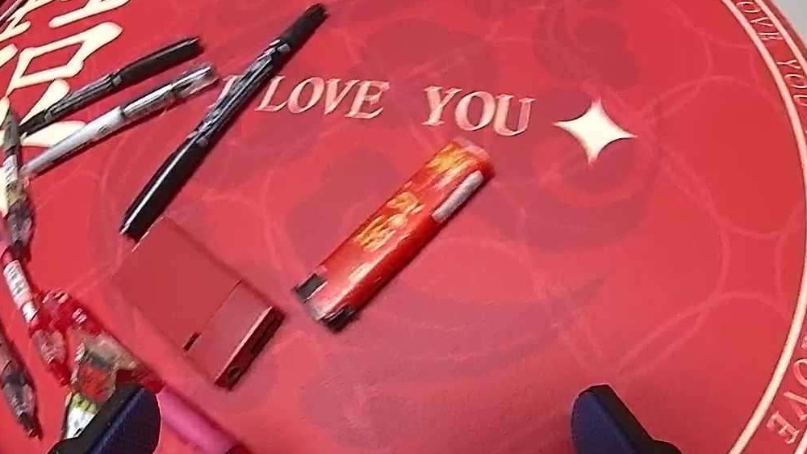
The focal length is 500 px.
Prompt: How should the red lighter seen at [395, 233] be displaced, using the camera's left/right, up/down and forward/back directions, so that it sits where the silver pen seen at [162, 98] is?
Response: 109mm to the left; 68mm up; 64mm forward.

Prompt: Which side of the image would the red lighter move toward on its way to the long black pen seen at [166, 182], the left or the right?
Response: Left.

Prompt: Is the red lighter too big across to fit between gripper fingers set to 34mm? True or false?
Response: False.

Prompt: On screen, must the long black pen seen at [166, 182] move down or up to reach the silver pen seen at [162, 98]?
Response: Up.

